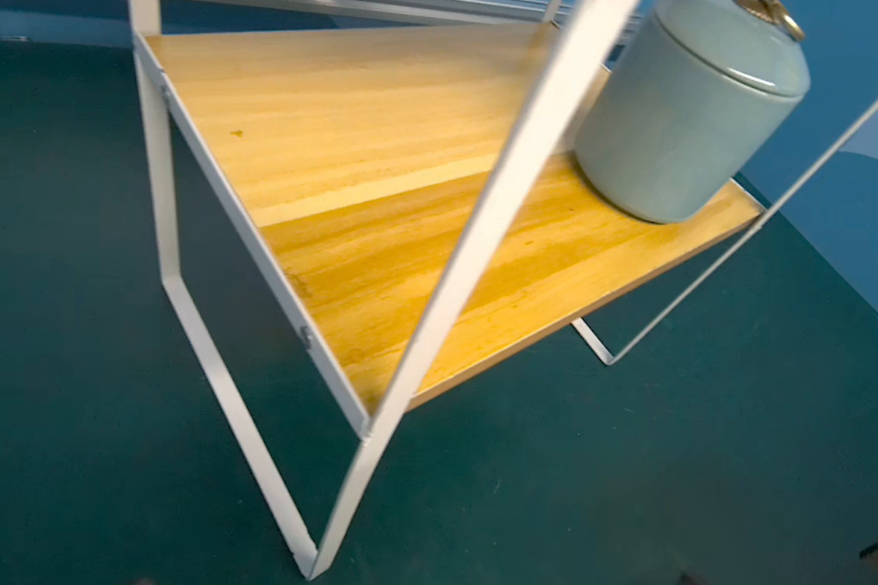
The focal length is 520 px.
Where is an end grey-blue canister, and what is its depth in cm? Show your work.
Pixel: (710, 78)
Edges: (630, 43), (754, 152)
Apparent size = sqrt((754 - 630)^2 + (152 - 43)^2) = 165 px
Actual size ≈ 6.9 cm
Depth = focal length * actual size / apparent size = 520 * 6.9 / 165 = 21.7 cm
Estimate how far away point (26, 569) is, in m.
0.236
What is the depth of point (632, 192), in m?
0.244
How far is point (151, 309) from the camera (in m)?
0.326
